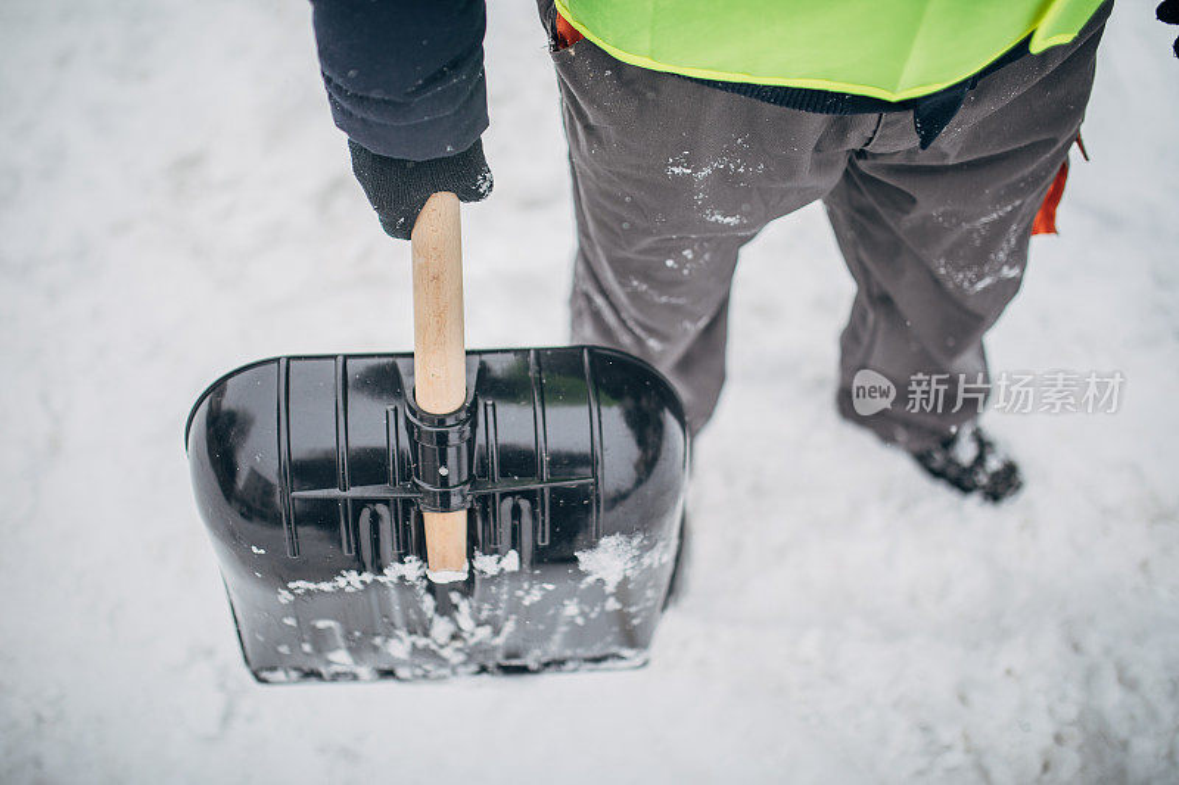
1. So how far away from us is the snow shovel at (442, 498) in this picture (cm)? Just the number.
87.4
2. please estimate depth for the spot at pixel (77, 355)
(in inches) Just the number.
54.6
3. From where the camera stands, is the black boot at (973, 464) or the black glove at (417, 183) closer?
black glove
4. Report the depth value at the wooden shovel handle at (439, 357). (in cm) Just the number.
83.5
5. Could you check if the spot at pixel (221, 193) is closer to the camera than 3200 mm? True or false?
true
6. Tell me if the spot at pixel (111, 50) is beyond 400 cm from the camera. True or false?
false
